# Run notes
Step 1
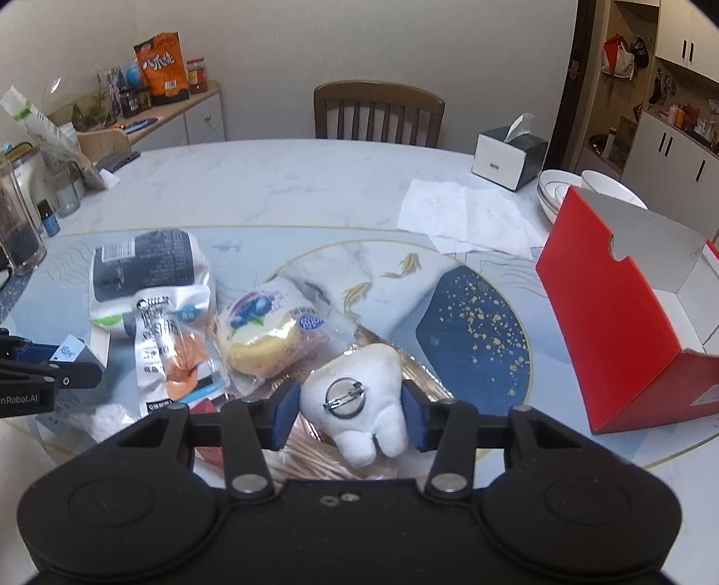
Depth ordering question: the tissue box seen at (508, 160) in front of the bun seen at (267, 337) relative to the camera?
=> No.
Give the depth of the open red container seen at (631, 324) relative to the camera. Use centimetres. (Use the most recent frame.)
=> ~18.4 cm.
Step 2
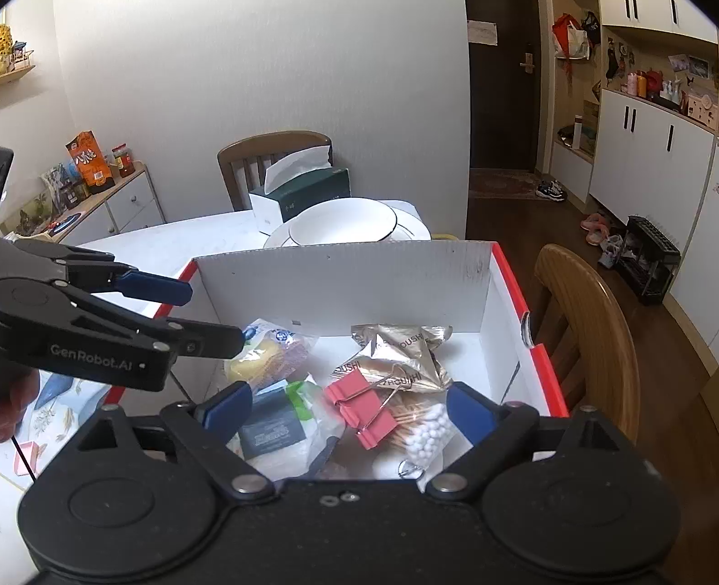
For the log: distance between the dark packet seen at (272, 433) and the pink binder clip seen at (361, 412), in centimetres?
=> ~6.1 cm.
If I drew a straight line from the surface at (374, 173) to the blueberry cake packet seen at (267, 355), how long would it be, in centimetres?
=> ~108.3 cm.
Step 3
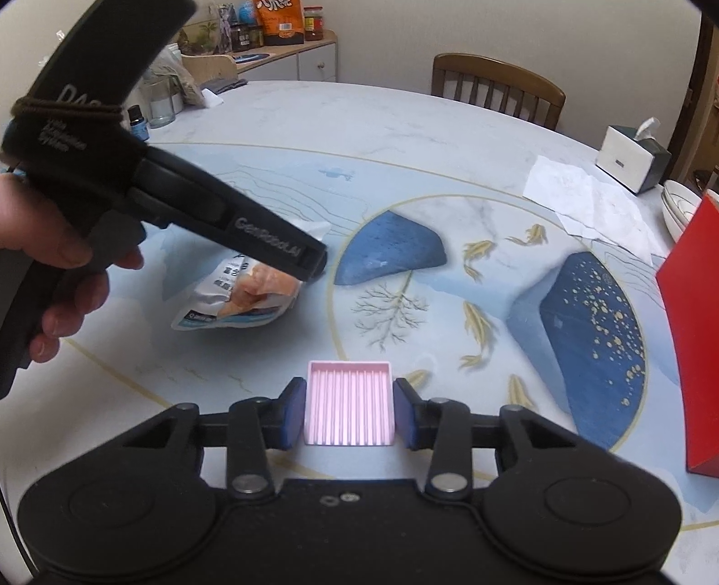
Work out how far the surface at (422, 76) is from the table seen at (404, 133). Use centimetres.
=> ~85.4 cm.
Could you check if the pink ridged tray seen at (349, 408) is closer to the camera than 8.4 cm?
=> No.
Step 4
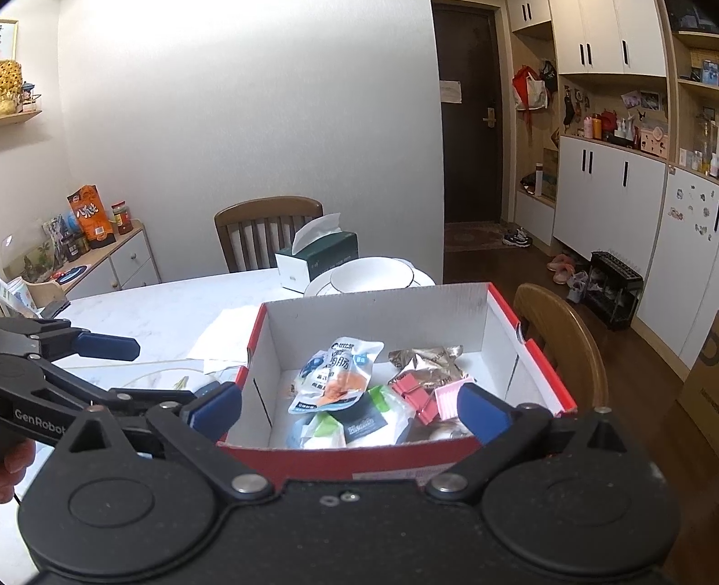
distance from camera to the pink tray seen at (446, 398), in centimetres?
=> ~32.1 cm.
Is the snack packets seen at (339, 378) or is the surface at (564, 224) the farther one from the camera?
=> The surface at (564, 224).
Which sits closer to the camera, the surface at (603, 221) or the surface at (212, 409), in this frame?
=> The surface at (212, 409).
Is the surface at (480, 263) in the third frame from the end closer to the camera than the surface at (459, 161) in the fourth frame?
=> Yes.
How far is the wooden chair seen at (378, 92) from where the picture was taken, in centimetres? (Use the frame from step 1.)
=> ~102.0 cm.
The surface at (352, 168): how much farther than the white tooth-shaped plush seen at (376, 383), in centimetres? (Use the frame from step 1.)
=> ~37.0 cm.
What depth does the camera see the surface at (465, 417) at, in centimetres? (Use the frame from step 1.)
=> ~8.4 cm.
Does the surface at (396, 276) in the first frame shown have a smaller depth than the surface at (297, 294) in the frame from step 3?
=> No.
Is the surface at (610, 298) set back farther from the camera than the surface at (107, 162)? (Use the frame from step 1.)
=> No.
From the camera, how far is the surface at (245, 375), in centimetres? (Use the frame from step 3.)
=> ~17.4 cm.
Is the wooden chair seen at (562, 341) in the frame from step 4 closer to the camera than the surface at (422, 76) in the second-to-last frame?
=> Yes.
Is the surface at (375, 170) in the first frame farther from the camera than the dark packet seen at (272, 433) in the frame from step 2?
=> Yes.
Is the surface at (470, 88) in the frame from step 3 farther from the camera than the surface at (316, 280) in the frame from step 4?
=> Yes.
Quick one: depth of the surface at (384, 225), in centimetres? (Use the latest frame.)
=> ~138.2 cm.
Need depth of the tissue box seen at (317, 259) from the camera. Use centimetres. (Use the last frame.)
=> ~60.1 cm.
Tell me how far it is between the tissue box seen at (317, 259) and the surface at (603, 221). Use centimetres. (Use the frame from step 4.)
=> ~196.3 cm.
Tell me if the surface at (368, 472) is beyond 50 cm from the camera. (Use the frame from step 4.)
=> No.
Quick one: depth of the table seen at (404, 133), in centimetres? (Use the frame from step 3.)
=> ~39.4 cm.
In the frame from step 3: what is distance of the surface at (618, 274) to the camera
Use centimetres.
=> ~24.4 cm.
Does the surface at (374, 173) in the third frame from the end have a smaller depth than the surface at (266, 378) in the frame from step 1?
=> No.
